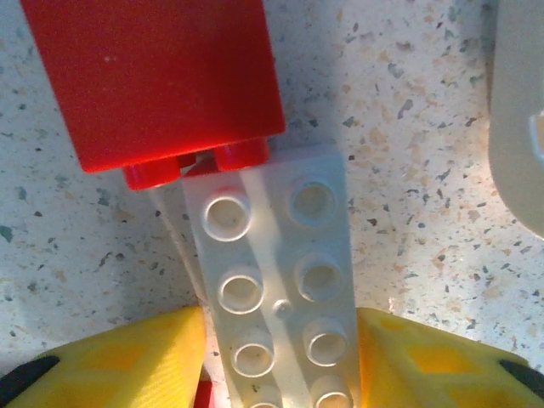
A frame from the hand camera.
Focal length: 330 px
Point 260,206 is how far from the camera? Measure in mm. 64
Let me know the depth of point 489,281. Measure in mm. 94
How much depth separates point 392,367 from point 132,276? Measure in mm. 27
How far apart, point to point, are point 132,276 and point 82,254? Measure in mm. 14
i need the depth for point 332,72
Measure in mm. 77
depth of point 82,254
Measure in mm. 86
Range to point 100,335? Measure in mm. 71
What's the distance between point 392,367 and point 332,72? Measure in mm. 63
